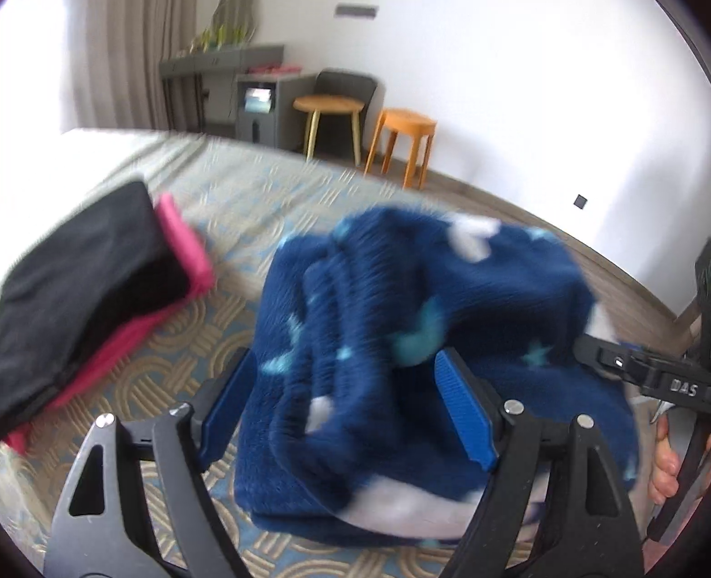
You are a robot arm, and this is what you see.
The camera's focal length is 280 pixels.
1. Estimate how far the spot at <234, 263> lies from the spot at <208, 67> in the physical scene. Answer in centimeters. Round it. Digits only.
188
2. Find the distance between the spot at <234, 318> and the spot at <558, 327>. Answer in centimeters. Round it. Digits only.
26
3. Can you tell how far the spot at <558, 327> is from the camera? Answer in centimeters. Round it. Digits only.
15
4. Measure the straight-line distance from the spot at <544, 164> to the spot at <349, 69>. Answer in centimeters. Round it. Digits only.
133
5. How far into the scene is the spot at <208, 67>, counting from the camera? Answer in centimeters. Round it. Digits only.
120
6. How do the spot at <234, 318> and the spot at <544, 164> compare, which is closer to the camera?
spot at <234, 318>
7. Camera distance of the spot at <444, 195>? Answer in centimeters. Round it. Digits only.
154
